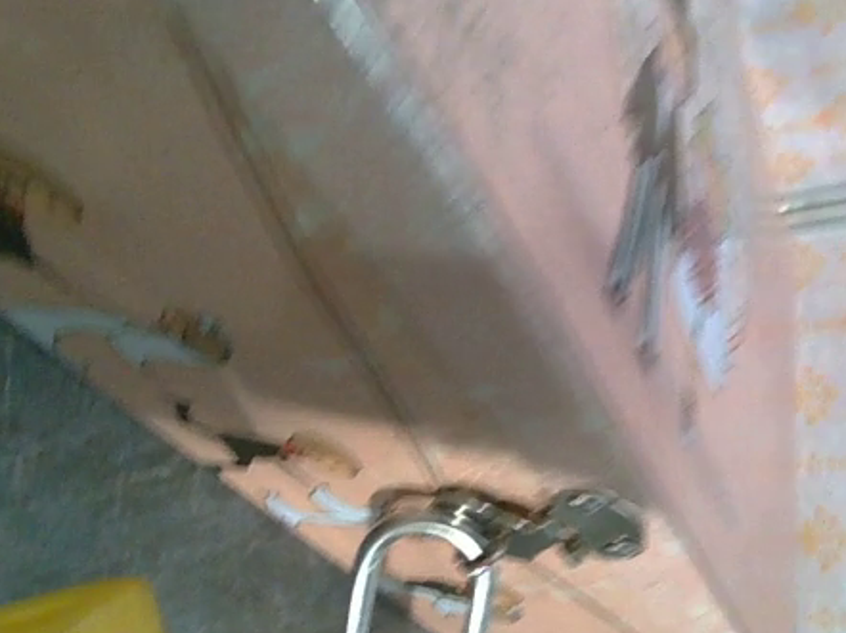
Distance from the fingertips to the hasp at pixel (563, 526): 2.8 cm.
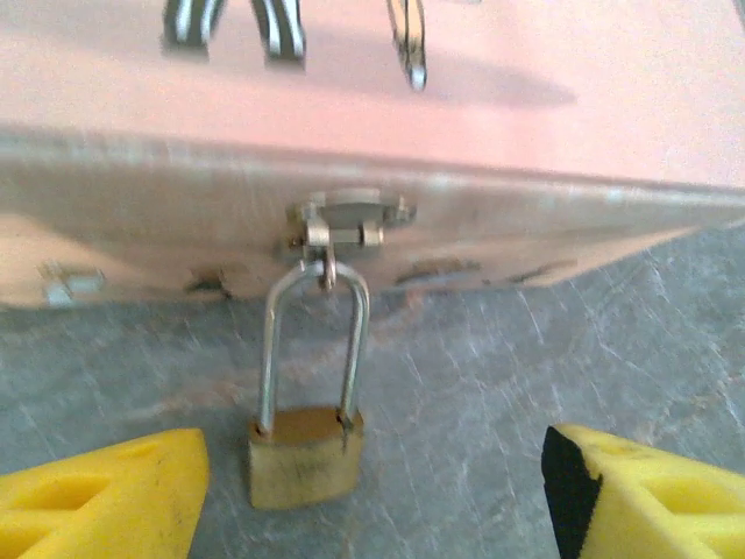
Distance from the fingertips to the little gold padlock at pixel (305, 455): 2.9 cm.
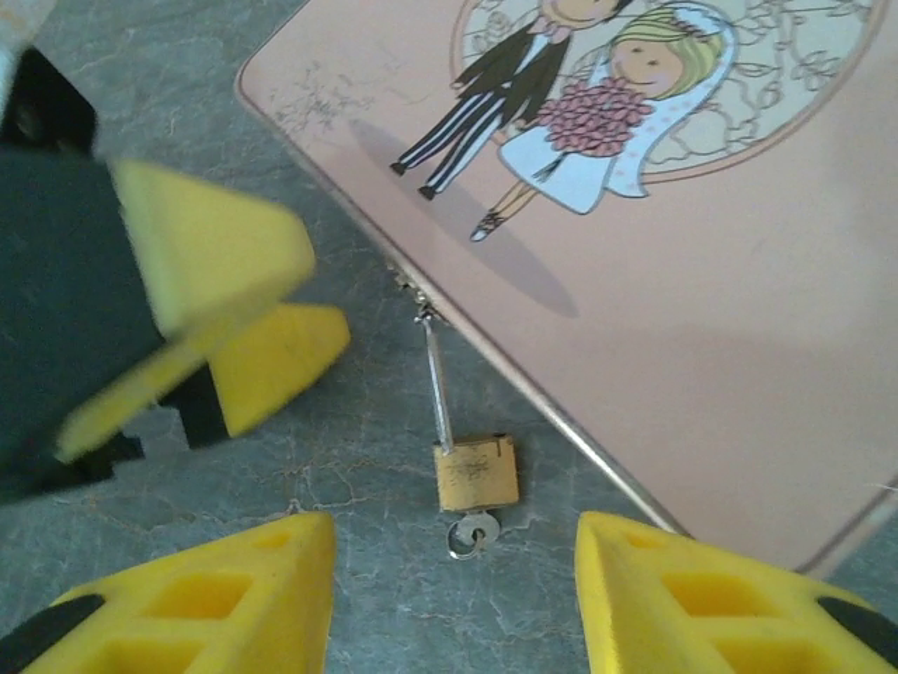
Distance from the fingertips to the key at pixel (473, 534): 12.6 cm.
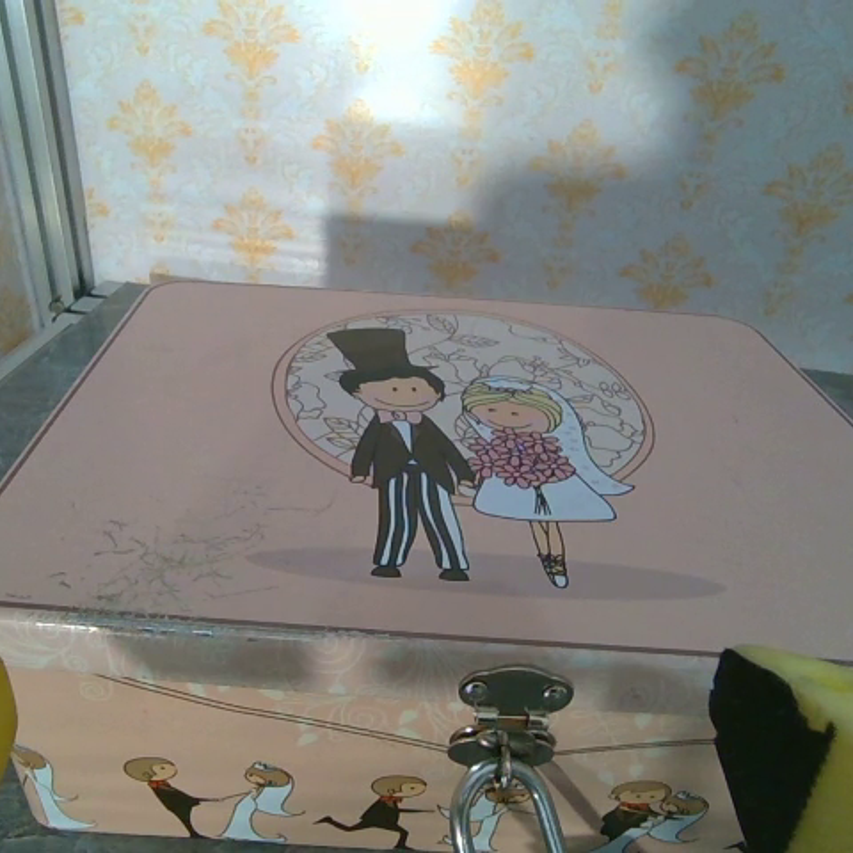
Distance from the fingertips to the padlock at pixel (464, 827): 7.5 cm.
